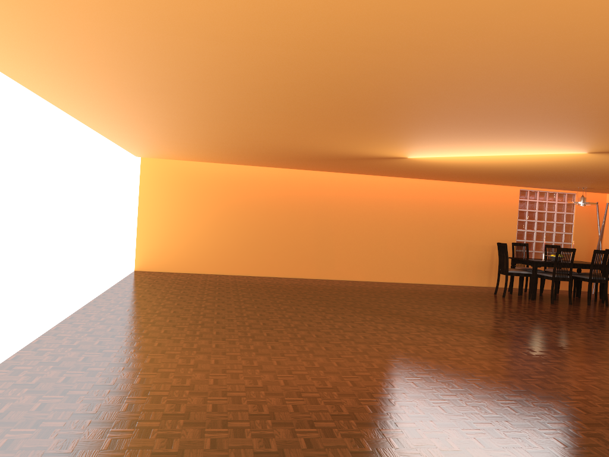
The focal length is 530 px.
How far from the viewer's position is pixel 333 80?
2690 millimetres

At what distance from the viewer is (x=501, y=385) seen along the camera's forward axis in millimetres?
3430

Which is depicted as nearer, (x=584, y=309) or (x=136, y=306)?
(x=136, y=306)

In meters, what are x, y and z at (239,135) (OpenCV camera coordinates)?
(-0.60, -0.86, 4.88)

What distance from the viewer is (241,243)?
8.38 metres

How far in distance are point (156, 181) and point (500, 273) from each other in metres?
5.45

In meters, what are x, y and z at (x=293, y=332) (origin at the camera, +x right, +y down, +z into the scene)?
(-0.10, 0.90, 4.56)

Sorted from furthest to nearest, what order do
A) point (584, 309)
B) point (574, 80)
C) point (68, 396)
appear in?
point (584, 309)
point (68, 396)
point (574, 80)

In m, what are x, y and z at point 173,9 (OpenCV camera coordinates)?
(-0.46, -0.77, 1.87)

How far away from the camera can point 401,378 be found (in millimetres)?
3445

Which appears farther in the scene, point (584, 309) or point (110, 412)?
point (584, 309)

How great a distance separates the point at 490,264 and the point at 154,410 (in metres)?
7.54

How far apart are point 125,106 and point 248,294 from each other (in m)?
3.31

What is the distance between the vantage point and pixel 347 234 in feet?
28.4

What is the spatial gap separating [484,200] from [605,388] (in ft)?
19.0

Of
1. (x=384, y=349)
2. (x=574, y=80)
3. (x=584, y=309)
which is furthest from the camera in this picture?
(x=584, y=309)

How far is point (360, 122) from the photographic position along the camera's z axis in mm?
3798

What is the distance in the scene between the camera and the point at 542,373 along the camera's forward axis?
3.77 m

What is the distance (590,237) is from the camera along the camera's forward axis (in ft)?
30.6

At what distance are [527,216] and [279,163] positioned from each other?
15.3 feet

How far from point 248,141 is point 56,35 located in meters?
3.01

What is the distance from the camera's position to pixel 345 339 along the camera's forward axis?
444 centimetres

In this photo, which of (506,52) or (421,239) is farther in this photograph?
(421,239)
